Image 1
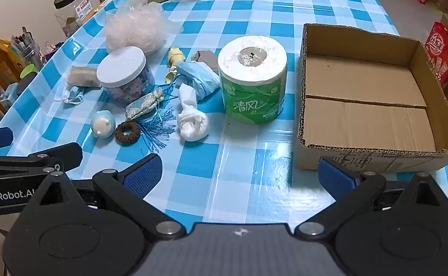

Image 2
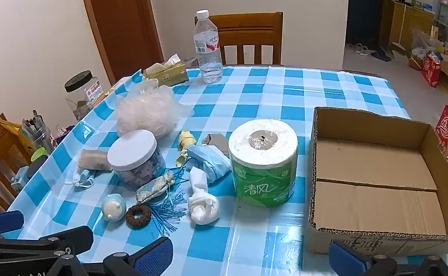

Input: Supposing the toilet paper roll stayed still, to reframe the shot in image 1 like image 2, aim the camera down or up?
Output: up
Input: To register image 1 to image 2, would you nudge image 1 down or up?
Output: down
